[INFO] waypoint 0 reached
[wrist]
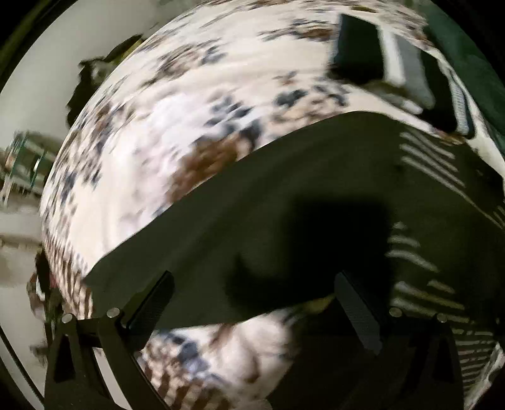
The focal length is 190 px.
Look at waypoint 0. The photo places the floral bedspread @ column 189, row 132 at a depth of 10.2 inches.
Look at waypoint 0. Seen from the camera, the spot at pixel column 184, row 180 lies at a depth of 9.4 inches.
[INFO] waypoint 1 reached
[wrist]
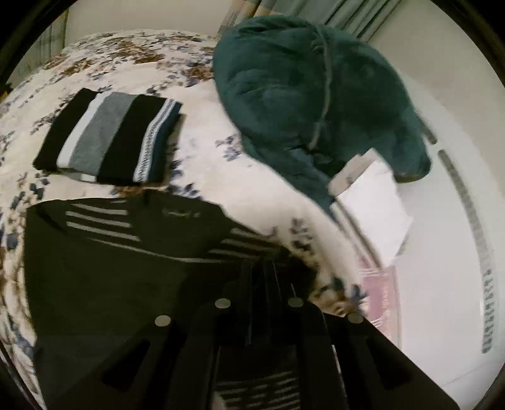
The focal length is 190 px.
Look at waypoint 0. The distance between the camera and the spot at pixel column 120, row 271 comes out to 8.4 inches.
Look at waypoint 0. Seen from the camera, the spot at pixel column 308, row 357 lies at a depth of 6.2 inches.
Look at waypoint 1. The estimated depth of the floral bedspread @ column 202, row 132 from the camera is 15.4 inches.
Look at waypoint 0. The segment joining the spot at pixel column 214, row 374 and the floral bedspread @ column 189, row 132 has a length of 12.7 inches.
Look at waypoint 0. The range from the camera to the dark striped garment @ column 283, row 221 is 7.6 inches.
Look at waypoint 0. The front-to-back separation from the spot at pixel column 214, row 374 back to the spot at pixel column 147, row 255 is 1.8 inches.
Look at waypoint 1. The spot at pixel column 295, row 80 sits 15.7 inches from the camera.
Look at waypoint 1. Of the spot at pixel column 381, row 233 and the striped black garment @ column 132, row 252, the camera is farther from the spot at pixel column 381, row 233.
